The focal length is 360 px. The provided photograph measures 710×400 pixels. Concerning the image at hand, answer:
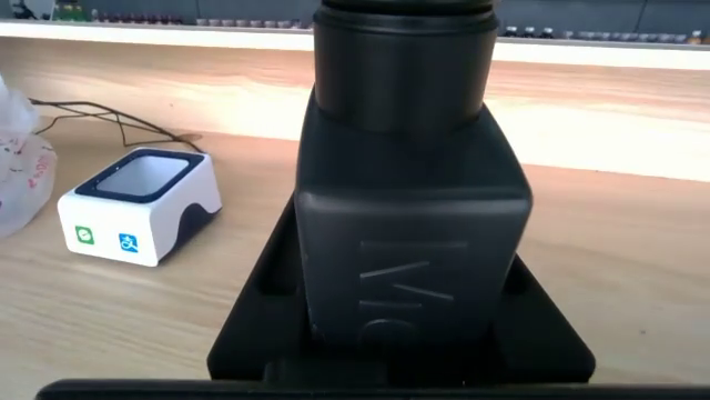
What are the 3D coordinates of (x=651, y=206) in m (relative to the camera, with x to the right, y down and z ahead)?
(0.369, 0.009, 0.440)

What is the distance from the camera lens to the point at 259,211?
41.3 cm

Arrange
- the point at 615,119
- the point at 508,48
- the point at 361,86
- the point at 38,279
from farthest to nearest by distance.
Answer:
the point at 615,119, the point at 508,48, the point at 38,279, the point at 361,86

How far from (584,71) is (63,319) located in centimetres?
62.5

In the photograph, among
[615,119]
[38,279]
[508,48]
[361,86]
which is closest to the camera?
[361,86]

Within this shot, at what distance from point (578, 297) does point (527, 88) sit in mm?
316

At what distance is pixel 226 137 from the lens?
0.638 metres

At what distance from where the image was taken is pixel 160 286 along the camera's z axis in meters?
0.303

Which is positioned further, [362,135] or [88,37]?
[88,37]

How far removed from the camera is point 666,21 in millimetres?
1827

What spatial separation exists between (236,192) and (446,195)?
42.4cm

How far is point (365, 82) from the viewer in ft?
0.206

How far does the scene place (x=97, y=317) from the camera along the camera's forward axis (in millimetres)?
272

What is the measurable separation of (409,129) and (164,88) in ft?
2.311

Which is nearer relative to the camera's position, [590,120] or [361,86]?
[361,86]

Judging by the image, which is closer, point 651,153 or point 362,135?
point 362,135

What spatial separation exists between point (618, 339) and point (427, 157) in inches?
11.64

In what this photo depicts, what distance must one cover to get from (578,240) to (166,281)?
0.400 metres

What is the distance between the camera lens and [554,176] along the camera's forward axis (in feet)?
1.670

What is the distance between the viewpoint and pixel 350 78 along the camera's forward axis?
2.50 inches

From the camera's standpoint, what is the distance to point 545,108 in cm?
51.1

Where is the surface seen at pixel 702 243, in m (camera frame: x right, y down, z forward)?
(0.365, 0.047, 0.372)

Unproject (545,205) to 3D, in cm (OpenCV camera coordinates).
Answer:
(23.6, 0.8, 44.0)
